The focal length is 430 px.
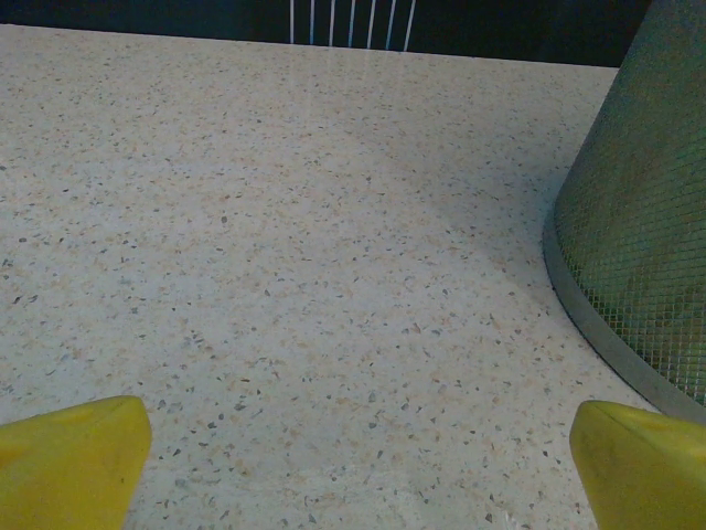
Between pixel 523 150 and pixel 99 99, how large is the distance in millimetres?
312

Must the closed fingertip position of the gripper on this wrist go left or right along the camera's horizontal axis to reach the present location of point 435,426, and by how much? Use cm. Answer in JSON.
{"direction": "right", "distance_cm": 3.2}

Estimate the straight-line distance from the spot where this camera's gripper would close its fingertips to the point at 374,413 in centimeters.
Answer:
8.5

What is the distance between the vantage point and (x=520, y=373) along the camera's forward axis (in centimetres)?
19.3

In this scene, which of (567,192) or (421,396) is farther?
(567,192)

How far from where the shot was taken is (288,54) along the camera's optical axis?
38.6 cm

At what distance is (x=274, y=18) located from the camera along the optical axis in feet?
1.279

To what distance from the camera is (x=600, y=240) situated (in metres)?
0.205

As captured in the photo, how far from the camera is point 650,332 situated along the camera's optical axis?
18.4cm

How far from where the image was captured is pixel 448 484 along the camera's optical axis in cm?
15.9

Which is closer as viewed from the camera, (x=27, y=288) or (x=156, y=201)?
(x=27, y=288)

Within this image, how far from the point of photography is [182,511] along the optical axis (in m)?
0.144

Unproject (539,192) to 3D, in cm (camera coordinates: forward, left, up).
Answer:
(28.8, -12.6, 4.8)

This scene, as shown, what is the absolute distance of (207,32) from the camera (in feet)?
1.294

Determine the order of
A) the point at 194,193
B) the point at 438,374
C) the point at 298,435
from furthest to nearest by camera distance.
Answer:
the point at 194,193 → the point at 438,374 → the point at 298,435

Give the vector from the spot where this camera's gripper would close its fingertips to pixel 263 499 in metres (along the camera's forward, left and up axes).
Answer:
(0.056, 0.033, -0.048)

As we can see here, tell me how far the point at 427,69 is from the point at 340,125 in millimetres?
139

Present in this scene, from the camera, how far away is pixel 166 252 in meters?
0.219

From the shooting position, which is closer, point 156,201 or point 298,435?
point 298,435

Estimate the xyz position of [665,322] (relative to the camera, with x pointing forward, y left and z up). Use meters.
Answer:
(0.178, -0.131, -0.025)

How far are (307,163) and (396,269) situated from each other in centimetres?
10.2

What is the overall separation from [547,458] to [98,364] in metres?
0.186

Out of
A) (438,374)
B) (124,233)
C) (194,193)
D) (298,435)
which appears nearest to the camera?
(298,435)

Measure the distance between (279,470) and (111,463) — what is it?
0.279 ft

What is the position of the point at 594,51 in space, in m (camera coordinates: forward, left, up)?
(0.439, -0.249, 0.220)

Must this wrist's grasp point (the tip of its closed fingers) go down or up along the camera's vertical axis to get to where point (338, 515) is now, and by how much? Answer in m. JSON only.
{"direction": "down", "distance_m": 0.053}

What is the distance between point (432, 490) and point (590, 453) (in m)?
0.086
